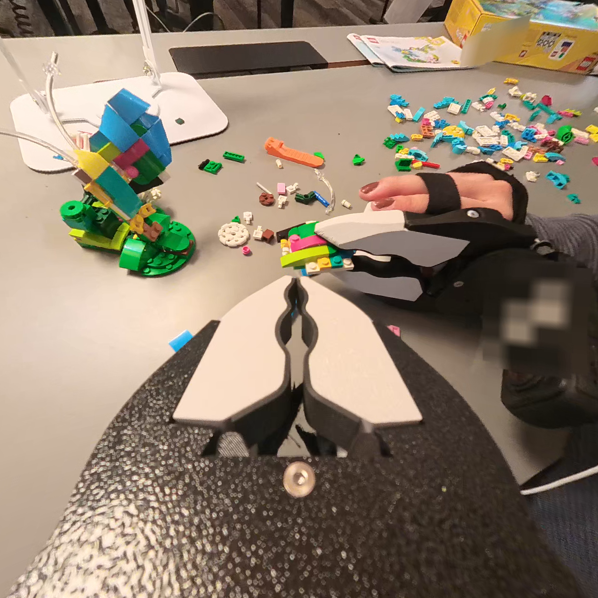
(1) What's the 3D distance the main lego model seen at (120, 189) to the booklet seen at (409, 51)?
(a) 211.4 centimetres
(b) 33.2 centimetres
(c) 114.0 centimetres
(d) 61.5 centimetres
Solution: d
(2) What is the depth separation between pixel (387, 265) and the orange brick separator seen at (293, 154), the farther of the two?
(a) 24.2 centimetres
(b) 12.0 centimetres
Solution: b
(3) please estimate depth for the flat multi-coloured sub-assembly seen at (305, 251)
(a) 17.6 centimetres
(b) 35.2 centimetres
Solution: a
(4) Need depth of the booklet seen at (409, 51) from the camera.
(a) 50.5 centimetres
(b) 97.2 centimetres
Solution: a
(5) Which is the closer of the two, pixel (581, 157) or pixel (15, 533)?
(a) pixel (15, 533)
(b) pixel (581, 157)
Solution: a
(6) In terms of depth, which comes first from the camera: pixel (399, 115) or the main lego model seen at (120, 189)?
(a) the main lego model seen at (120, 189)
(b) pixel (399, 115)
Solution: a
